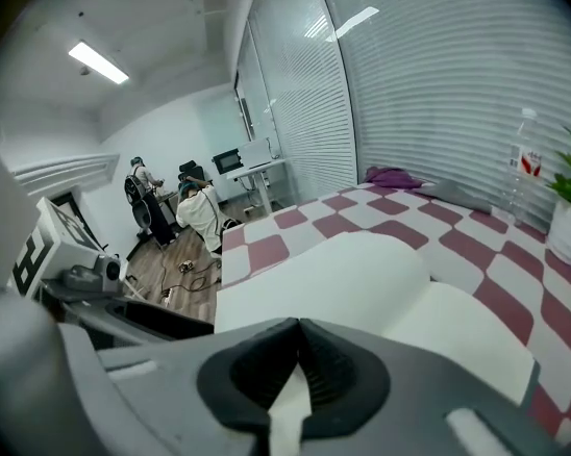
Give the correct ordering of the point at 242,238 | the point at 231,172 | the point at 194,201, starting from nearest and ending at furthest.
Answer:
the point at 242,238 < the point at 194,201 < the point at 231,172

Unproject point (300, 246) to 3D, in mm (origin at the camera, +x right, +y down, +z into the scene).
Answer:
(24, 29, 251)

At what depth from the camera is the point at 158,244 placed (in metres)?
2.534

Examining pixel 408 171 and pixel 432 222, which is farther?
pixel 408 171

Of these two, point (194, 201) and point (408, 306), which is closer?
point (408, 306)

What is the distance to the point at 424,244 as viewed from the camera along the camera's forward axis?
0.178 metres

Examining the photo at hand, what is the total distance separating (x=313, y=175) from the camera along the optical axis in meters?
1.153

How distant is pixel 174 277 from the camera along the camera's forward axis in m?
1.634

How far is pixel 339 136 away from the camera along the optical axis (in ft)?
2.343

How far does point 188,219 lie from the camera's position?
1374mm

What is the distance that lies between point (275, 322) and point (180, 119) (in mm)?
3979

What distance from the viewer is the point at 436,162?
1.113 feet

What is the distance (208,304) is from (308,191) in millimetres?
1284

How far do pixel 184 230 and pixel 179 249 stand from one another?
0.847 metres

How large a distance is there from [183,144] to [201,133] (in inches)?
16.32

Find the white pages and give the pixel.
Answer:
[381,282]

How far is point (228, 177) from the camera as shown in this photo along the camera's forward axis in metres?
1.521

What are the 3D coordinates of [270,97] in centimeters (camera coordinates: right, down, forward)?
(-16.5, -125.7, 130.0)
